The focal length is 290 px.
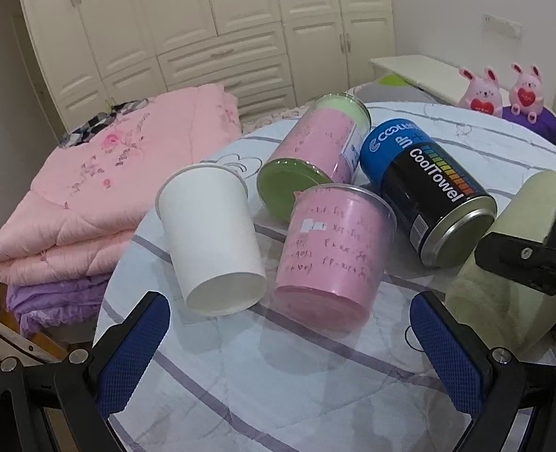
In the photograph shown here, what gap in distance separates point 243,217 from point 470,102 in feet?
2.023

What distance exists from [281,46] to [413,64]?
2.644ft

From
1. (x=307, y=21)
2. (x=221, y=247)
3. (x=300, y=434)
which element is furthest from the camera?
(x=307, y=21)

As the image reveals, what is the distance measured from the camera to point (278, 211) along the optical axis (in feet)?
0.751

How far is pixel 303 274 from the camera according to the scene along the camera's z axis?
0.465 ft

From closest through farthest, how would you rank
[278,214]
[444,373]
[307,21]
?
[444,373] < [278,214] < [307,21]

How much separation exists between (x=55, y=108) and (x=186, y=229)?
3.593 metres

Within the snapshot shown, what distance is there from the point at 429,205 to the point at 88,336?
1.124 metres

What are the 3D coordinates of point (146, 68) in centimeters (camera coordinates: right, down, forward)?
(-81.3, -93.9, 145.0)

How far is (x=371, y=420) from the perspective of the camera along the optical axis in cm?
12.2

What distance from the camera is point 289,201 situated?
215 mm

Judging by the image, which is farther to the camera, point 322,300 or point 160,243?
point 160,243

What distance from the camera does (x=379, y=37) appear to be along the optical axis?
1594 millimetres

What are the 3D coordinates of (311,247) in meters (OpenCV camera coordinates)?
(0.017, 0.011, 0.150)

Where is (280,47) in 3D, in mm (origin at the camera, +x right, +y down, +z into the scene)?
(10, -1099, 1560)

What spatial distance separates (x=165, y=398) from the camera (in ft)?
0.486

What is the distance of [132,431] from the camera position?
0.429 feet

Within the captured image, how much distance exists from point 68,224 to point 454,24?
6.048 ft

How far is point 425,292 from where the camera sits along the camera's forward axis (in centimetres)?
10.0

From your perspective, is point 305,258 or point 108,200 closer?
point 305,258

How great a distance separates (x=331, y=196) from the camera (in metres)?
0.165

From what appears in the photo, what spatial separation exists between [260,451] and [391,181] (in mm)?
189

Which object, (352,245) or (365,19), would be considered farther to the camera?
(365,19)
